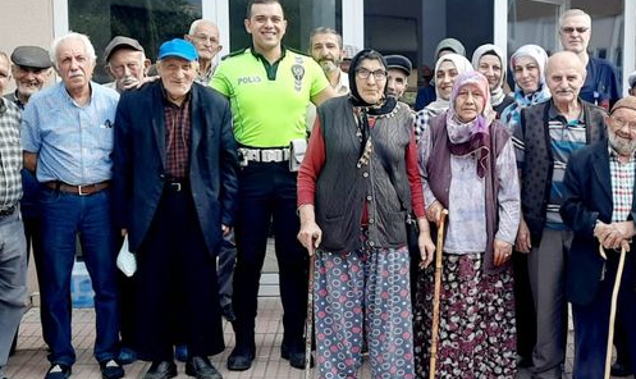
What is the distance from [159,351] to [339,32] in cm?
342

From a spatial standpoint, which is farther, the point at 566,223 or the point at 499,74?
the point at 499,74

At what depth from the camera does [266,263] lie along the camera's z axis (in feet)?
25.9

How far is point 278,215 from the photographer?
5464 mm

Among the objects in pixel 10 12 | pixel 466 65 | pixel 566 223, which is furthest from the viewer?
pixel 10 12

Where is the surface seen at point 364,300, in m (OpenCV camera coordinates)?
(0.25, 0.60, 4.85)

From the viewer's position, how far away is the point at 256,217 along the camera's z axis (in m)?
5.45

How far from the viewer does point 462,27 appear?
7824 millimetres

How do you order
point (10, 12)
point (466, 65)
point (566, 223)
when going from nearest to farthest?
point (566, 223), point (466, 65), point (10, 12)

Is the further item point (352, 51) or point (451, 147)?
point (352, 51)

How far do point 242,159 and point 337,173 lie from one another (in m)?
0.90

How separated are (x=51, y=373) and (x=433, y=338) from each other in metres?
2.31

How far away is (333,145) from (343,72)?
1765 mm

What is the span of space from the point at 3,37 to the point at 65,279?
260 cm

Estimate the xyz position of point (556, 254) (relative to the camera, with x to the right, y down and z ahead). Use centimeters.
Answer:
(128, 35, 478)

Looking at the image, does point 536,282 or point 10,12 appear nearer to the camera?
point 536,282

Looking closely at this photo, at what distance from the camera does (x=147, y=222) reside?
206 inches

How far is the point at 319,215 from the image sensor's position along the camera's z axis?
15.7ft

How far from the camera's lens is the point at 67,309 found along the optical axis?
5.55 m

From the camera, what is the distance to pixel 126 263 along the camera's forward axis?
5.33m

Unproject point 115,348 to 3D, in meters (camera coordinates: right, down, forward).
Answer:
(-1.24, 0.98, 5.68)

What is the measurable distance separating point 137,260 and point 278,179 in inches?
36.9

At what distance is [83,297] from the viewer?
723 centimetres
